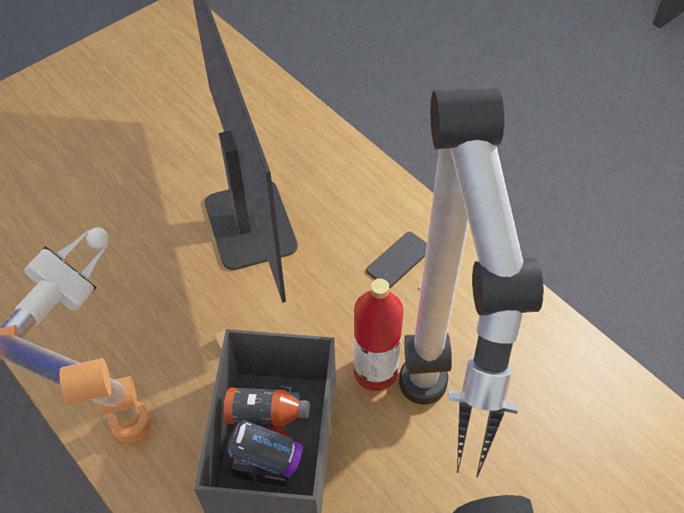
**How far does the ball near x=97, y=238 sit from the monitor near x=242, y=172?
(A) 32 cm
(B) 53 cm**
(A)

**How far into the scene is the monitor near x=242, y=172, counting from the camera?
(A) 102 cm
(B) 167 cm
(C) 62 cm**
(B)

**Please tell me the depth of the spot at x=338, y=25 as seen from the camera.
(A) 338 cm
(B) 184 cm**
(A)

**What is the direct line distance between the phone near x=398, y=259 and the jar near x=264, y=449?
(A) 21 cm
(B) 59 cm
(C) 35 cm**
(B)

**Depth of the jar near x=264, y=449 from the viewer?
(A) 137 cm
(B) 608 cm
(C) 1280 cm
(D) 289 cm**
(A)

**Estimate the camera's range to the phone near x=398, y=259.
(A) 181 cm
(B) 100 cm
(C) 327 cm**
(A)

**I need to know: is the spot at x=447, y=85 nearer the camera than the ball near x=97, y=238 is?
(A) Yes
(B) No**
(B)

